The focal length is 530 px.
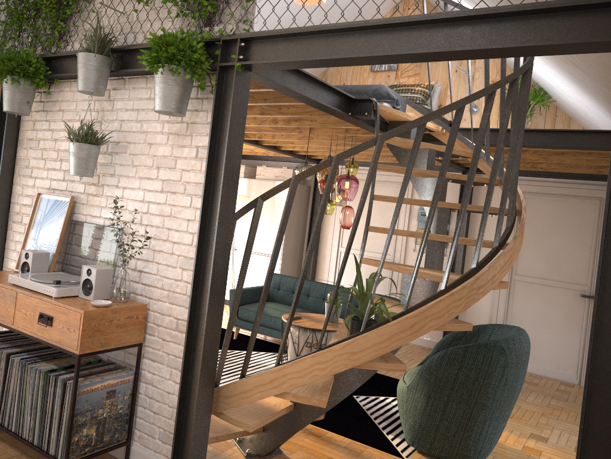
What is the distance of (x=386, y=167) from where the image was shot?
386 centimetres

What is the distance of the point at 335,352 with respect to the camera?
273cm

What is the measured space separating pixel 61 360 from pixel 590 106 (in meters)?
4.45

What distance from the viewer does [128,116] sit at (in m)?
3.39

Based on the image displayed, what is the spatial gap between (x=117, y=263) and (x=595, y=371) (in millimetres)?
2679

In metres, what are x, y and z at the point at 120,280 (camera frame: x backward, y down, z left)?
(-3.07, 0.42, 1.08)

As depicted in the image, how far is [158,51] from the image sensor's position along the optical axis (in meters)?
2.77

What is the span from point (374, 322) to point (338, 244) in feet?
16.1

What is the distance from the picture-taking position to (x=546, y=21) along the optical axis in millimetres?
2047

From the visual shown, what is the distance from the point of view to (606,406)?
1.86 meters

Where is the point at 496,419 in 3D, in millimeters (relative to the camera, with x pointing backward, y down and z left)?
(-3560, 1431, -1288)

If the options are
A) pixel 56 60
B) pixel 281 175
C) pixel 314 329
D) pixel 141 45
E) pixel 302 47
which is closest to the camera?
pixel 302 47

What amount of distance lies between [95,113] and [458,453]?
3.37m

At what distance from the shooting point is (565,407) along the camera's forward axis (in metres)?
5.20

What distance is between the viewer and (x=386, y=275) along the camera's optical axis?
7430 millimetres

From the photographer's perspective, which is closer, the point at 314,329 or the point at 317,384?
the point at 317,384

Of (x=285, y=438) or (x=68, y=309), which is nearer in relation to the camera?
(x=68, y=309)

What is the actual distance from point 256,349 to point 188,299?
313cm

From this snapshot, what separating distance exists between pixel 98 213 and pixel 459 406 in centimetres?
272

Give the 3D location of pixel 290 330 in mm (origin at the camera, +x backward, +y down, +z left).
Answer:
(-4769, 1110, 132)

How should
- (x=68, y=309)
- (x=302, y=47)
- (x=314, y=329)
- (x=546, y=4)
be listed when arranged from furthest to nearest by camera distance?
(x=314, y=329) > (x=68, y=309) > (x=302, y=47) > (x=546, y=4)

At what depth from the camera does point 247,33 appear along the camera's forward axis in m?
2.86
